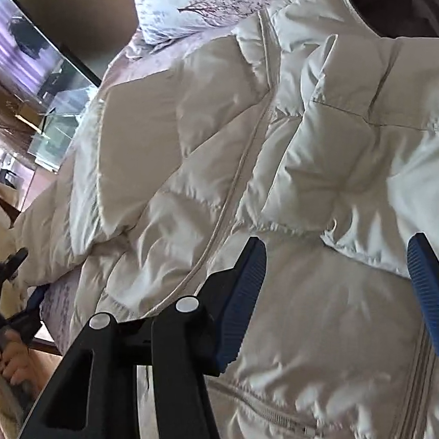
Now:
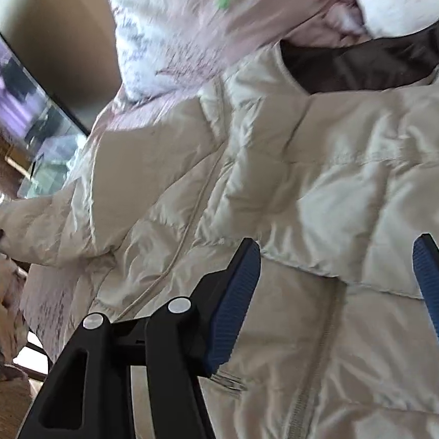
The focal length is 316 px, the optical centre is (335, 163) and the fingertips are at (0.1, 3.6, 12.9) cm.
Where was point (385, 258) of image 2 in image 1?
out of view
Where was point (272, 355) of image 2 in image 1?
[360, 391]
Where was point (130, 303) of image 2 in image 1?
[151, 307]
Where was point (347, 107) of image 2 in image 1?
out of view
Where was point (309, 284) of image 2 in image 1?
[407, 295]
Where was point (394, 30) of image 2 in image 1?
out of view
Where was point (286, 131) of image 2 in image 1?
[371, 83]
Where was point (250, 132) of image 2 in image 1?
[322, 82]
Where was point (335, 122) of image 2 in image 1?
[436, 76]
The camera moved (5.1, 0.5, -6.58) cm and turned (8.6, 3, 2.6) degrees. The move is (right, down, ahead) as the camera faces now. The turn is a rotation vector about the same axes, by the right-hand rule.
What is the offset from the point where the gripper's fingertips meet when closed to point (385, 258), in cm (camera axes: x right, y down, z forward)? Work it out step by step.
In image 1: out of view, so can't triangulate
Estimated depth ≈ 19.3 cm
Right of the camera ≈ 3.2 cm
Down from the camera ≈ 6.1 cm
Offset = (right, down, depth) - fingertips = (3.2, 6.1, 19.3) - (0.1, 3.6, 12.9) = (3.1, 2.5, 6.4) cm
Would the fingertips close on that exact spot? no
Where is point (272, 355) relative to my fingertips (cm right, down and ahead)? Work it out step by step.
In image 1: (360, 391)
Lens distortion: too large to triangulate
Estimated depth ≈ 17.0 cm
Right of the camera ≈ -4.0 cm
Down from the camera ≈ 12.1 cm
Offset = (right, down, depth) - fingertips = (-4.0, 12.1, 17.0) - (0.1, 3.6, 12.9) = (-4.1, 8.5, 4.1) cm
Would the fingertips close on that exact spot? no
